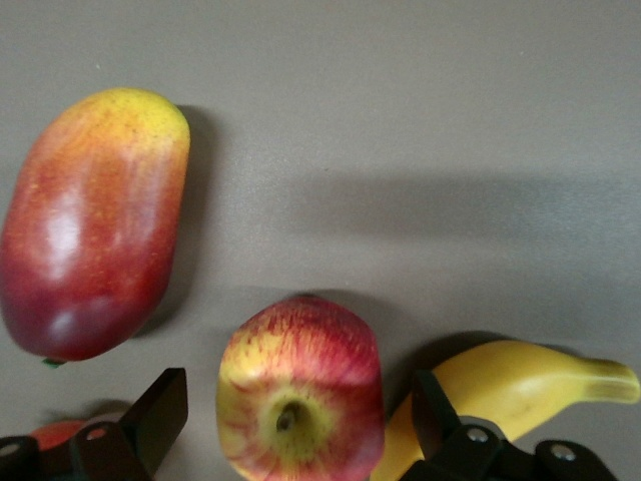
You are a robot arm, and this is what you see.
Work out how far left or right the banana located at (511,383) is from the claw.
Right by 8.7 cm
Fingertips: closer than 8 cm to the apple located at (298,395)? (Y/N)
Y
